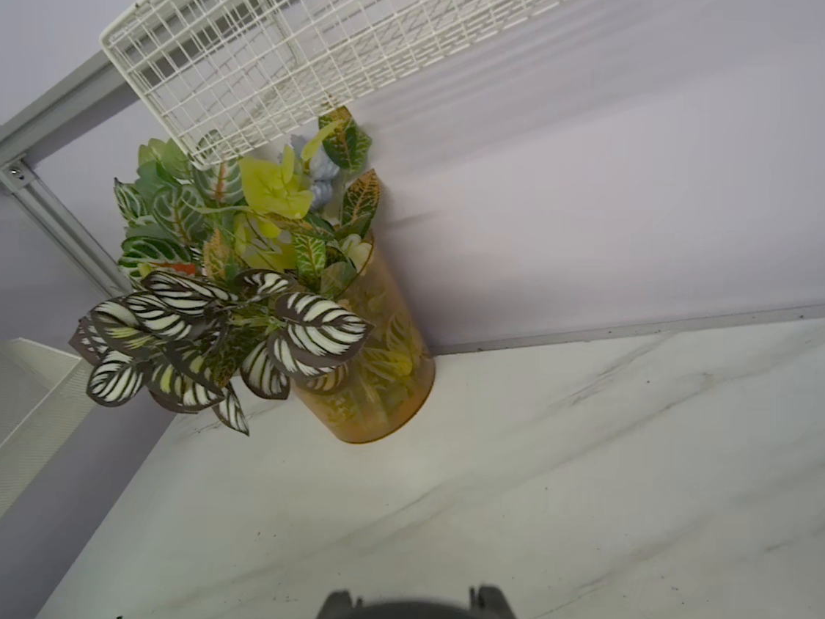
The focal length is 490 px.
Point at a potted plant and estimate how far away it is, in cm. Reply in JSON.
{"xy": [268, 297], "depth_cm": 34.4}
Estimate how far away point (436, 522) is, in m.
0.431
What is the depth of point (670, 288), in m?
0.466
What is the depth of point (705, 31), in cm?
32.8
